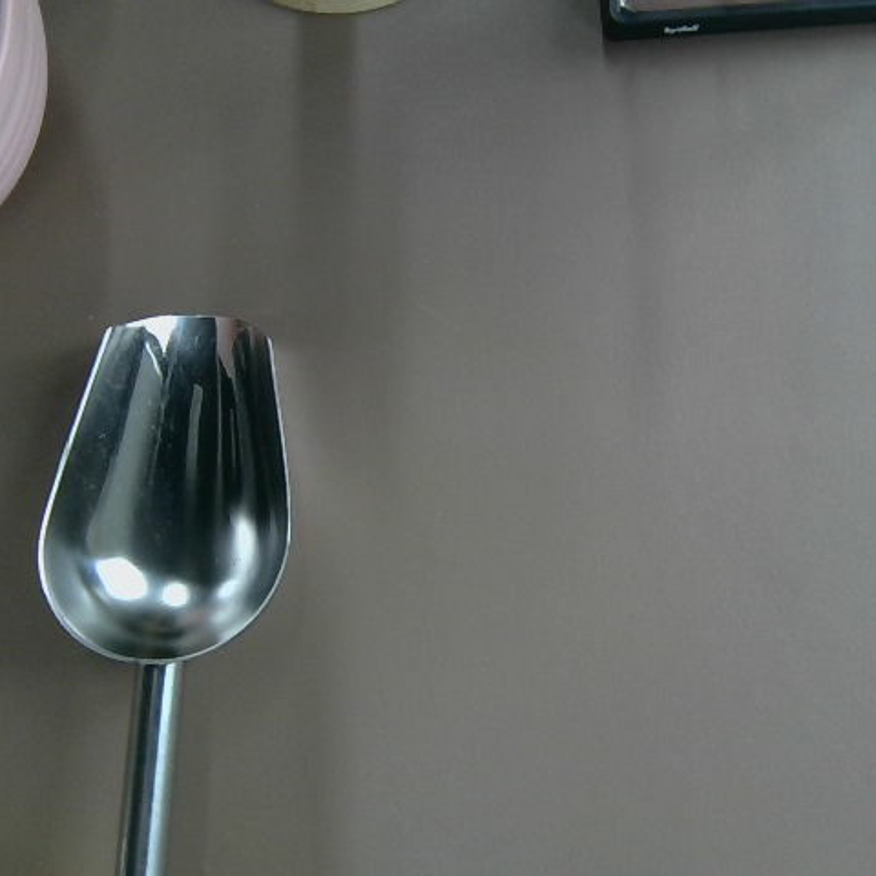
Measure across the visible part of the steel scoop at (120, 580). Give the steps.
Physical size ≈ 9.0 cm
Edges: (36, 555), (253, 620)
Apparent size = √((253 - 36)² + (620 - 555)²) = 227 px
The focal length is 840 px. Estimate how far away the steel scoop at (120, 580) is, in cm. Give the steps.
Distance = focal length · physical size / apparent size = 840 · 9.0 / 227 = 33.3 cm
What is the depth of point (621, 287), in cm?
39.2
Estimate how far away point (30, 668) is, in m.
0.370
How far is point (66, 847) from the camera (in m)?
0.367
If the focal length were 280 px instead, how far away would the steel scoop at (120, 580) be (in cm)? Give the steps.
Distance = focal length · physical size / apparent size = 280 · 9.0 / 227 = 11.1 cm
